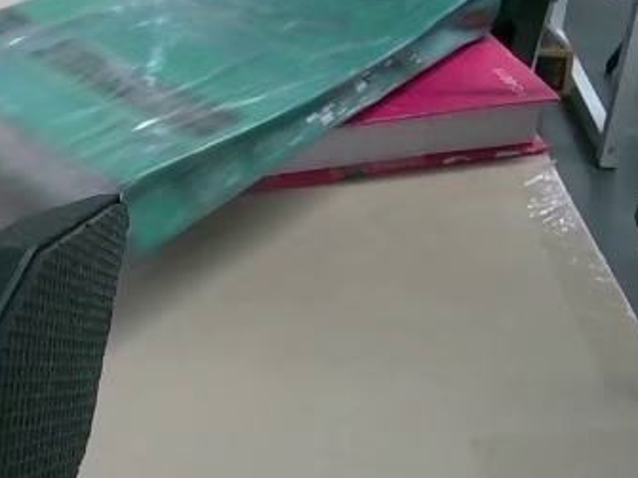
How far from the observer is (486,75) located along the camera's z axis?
33.7 cm

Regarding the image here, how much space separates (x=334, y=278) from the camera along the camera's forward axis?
0.266 m

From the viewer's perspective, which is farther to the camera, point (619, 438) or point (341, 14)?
point (341, 14)

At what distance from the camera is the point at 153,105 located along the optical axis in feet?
0.879

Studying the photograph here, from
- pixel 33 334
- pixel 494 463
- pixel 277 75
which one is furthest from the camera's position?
pixel 277 75

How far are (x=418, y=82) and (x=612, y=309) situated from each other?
12.9 cm

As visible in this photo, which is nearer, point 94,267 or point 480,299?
point 94,267

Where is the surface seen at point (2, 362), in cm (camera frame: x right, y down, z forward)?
(-2.7, 1.1, 6.6)

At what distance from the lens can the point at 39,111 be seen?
0.265m

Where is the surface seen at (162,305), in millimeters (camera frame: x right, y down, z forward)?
(-51, 22, 252)

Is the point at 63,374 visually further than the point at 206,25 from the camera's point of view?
No

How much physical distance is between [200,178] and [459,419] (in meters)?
0.109

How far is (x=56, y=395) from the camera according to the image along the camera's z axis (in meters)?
0.079

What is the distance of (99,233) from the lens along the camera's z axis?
0.298 ft

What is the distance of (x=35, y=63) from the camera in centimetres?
30.0

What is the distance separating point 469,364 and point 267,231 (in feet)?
0.298

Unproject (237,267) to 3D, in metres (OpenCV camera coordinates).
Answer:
(-0.029, 0.010, 0.268)

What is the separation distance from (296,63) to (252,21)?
4.9 centimetres

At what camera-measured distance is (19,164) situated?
0.892 ft

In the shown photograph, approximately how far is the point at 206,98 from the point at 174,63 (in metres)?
0.034

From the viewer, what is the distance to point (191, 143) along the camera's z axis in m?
0.245

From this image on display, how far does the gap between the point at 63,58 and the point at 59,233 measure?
247 mm

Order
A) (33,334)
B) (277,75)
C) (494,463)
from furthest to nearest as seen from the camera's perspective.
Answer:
(277,75) > (494,463) > (33,334)
